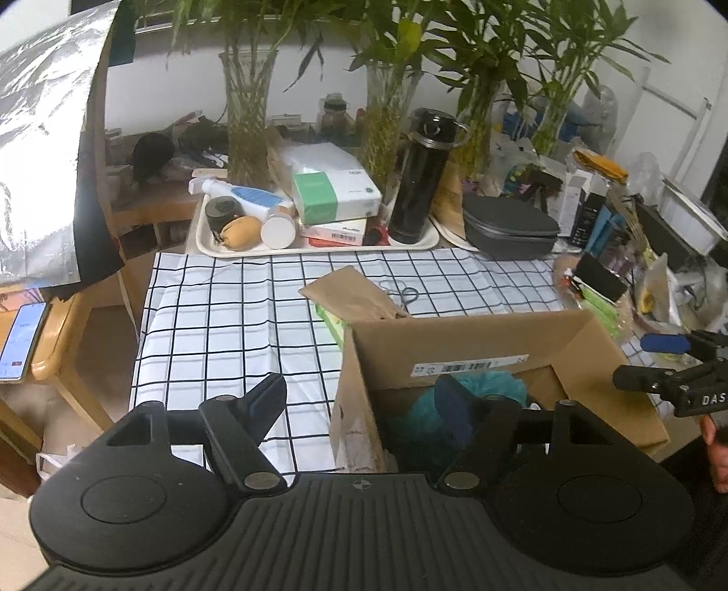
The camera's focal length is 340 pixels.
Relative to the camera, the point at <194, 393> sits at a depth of 341 millimetres.
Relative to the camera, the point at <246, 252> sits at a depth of 501 millimetres.
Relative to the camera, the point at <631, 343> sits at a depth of 529 millimetres.
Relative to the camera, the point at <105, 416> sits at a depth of 500 millimetres.
